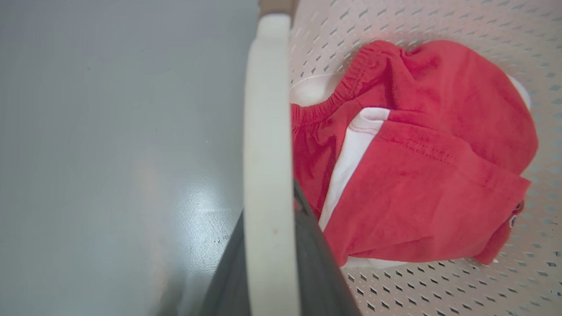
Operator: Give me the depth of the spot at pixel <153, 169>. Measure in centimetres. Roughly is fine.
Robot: about 22cm
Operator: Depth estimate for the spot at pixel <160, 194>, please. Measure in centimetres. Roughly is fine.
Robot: about 22cm
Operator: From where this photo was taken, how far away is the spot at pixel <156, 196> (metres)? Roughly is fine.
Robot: about 0.22m
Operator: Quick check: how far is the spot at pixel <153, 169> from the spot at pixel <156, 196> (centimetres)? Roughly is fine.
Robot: about 3cm
